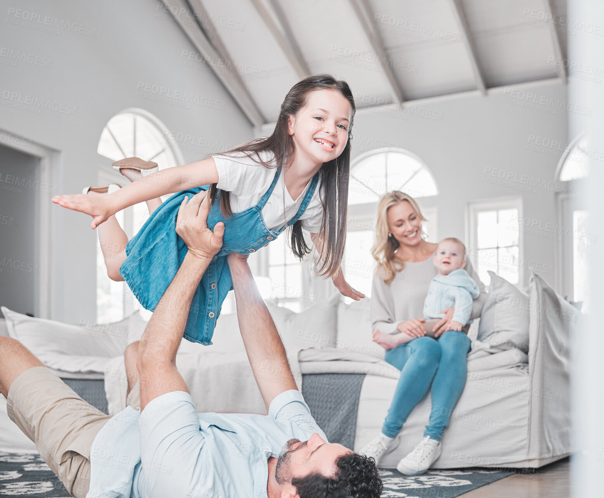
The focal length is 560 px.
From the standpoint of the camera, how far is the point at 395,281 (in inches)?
105

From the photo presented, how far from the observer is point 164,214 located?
1.41 metres

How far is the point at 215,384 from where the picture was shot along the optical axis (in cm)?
258

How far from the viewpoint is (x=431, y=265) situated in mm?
2646

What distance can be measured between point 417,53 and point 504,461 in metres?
4.15

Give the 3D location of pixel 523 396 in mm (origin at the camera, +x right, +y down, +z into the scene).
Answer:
(859, 573, 2164)

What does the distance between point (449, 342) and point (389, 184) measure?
12.3ft

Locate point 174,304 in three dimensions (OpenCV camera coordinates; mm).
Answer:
(-269, 117, 1179)

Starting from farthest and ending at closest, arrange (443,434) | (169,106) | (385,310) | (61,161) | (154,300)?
(169,106) > (61,161) > (385,310) > (443,434) > (154,300)

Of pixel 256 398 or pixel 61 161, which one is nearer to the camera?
pixel 256 398

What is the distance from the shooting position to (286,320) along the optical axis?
3.36 metres

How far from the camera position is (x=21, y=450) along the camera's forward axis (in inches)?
103

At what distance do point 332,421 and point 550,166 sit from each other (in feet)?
12.5

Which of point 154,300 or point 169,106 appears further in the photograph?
point 169,106

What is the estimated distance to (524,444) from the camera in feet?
6.97

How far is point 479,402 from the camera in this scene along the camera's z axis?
7.18 ft

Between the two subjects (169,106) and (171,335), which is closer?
(171,335)

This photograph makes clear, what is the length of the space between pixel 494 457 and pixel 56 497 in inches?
61.1

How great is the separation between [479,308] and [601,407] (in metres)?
2.17

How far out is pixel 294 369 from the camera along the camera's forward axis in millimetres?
2453

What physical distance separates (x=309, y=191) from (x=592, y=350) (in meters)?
1.01

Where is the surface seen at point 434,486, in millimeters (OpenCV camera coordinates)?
(431, 775, 1821)

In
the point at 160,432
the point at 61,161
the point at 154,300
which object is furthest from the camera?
the point at 61,161
